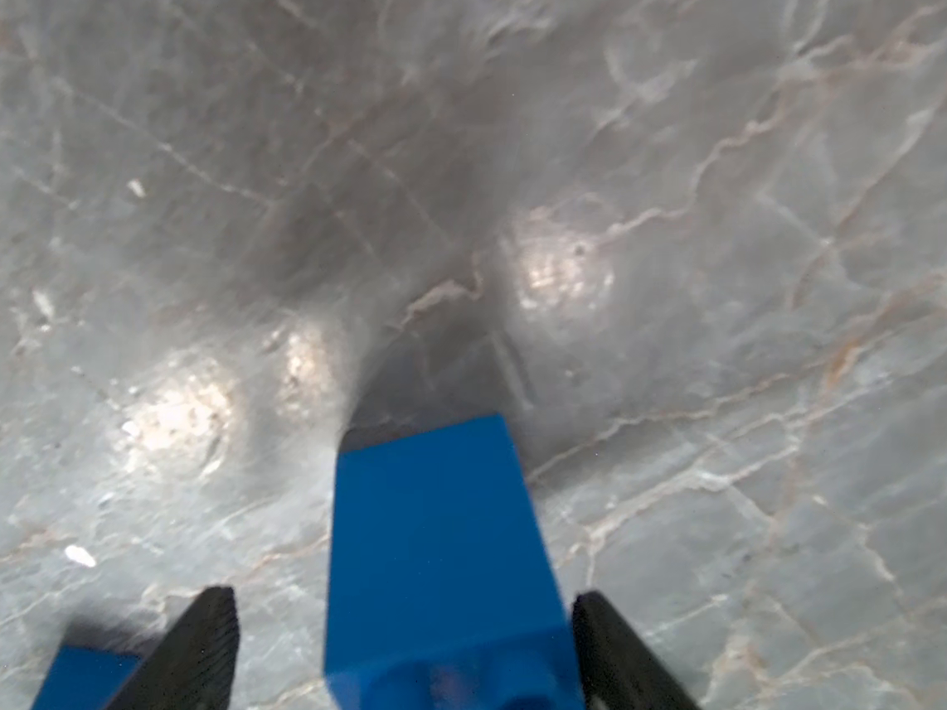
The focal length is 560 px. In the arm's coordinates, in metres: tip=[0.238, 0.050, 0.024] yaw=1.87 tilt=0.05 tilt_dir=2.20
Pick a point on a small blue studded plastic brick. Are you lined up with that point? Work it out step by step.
Small blue studded plastic brick: at (449, 637)
Going straight down, the gripper lands at: (410, 522)
Gap right in the image: about 0.003 m
Gap up in the image: about 0.021 m, after correcting for the viewing angle (in raw pixels, the point is below the landing spot)
Image right, in the arm's axes = (cos(yaw), sin(yaw)) = (cos(1.87), sin(1.87)) = (-0.295, 0.956)
Image up, in the arm's axes = (-sin(yaw), cos(yaw)) = (-0.956, -0.295)
Move = gap right * image right + gap up * image up = 0.003 * (-0.295, 0.956) + 0.021 * (-0.956, -0.295) = (-0.021, -0.003) m
New position = tip + move = (0.238, 0.050) + (-0.021, -0.003) = (0.217, 0.047) m
Distance to move = sqrt((-0.021)^2 + (-0.003)^2) = 0.021 m
Lined up (within 0.02 m)? 0.021 >= 0.02, so no
